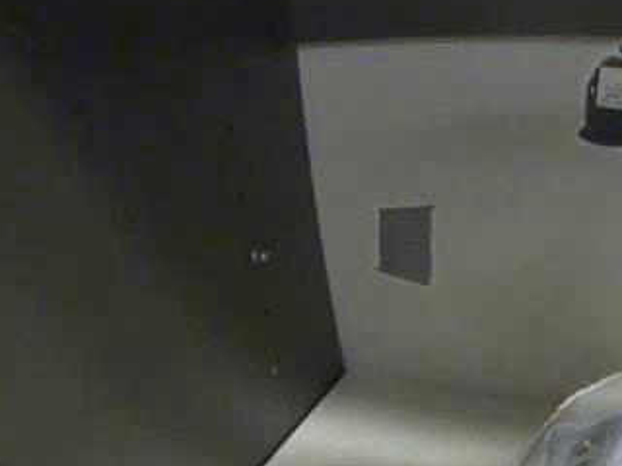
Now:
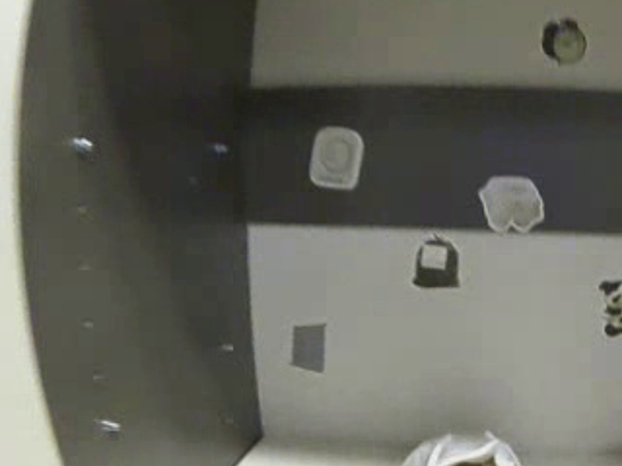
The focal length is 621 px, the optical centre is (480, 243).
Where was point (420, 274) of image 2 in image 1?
[595, 121]
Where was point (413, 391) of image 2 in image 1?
[574, 317]
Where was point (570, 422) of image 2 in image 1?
out of view
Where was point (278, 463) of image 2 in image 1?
[353, 429]
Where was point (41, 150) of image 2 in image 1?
out of view
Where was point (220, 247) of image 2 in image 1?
[238, 89]
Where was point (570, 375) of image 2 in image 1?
out of view
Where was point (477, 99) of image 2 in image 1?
out of view
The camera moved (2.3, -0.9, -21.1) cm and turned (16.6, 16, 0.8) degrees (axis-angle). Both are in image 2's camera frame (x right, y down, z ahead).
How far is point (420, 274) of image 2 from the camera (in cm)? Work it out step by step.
In image 1: (595, 121)
Lens distortion: too large to triangulate
Estimated depth ≈ 47.7 cm
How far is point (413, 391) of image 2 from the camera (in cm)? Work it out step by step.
In image 1: (574, 317)
Lens distortion: too large to triangulate
Estimated depth ≈ 49.4 cm
